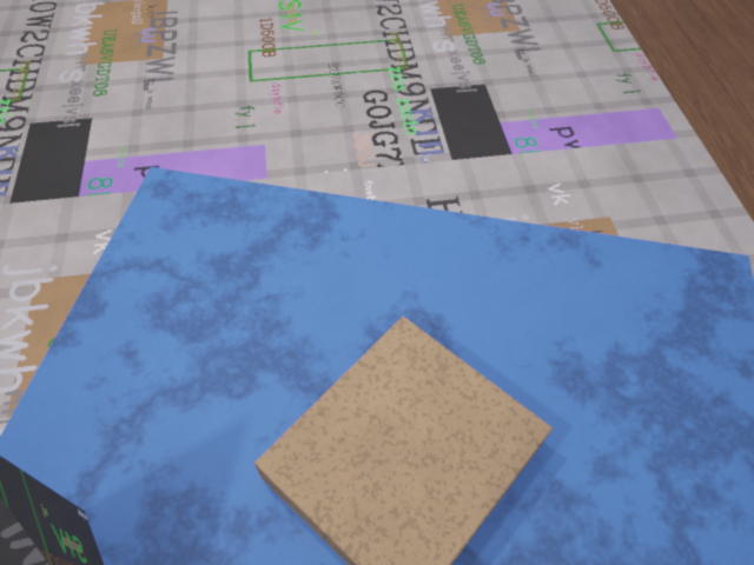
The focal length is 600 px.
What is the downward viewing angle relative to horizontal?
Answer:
approx. 56°
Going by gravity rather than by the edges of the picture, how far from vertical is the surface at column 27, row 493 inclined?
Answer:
approx. 0°
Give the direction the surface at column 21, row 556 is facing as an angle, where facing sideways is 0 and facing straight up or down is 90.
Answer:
approx. 40°
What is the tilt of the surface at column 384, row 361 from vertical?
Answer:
approx. 90°
